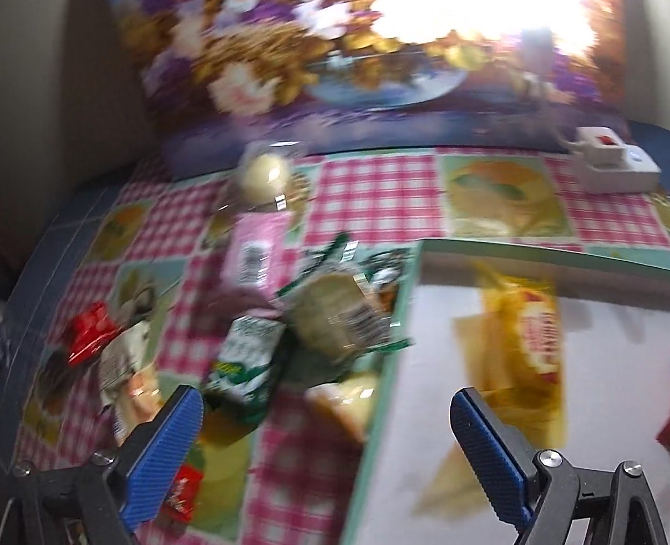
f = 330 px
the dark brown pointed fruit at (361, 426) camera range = not found
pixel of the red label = (533, 341)
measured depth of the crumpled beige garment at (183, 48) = crumpled beige garment not visible
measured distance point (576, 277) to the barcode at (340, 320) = 17.9 centimetres
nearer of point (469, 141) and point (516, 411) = point (516, 411)
